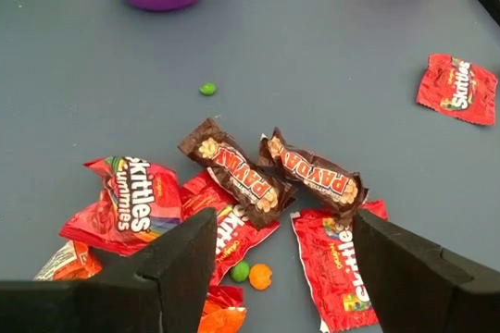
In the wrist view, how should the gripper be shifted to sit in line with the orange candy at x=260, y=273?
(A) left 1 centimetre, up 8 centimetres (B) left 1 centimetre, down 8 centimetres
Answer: (B)
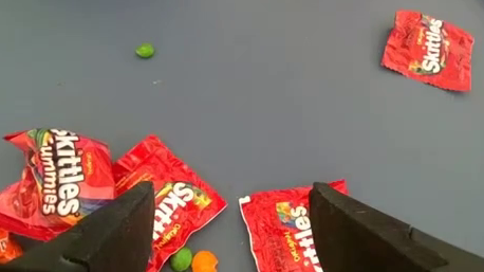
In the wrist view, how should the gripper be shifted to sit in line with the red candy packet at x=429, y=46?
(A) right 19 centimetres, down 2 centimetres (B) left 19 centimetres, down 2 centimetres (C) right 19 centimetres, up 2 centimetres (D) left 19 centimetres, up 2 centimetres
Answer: (C)
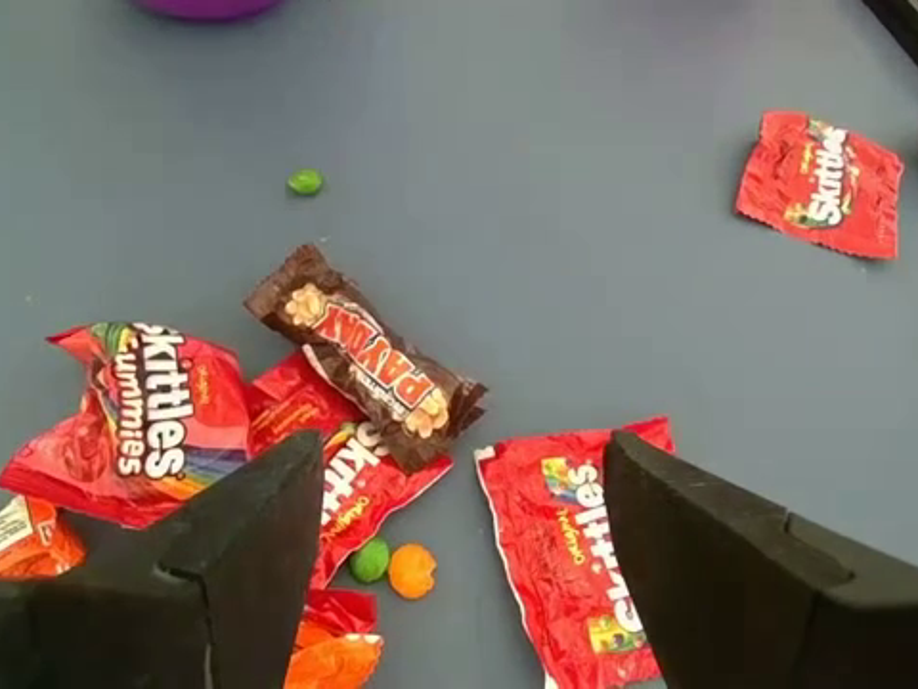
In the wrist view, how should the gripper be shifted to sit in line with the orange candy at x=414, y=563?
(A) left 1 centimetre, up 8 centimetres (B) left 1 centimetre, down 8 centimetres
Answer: (B)
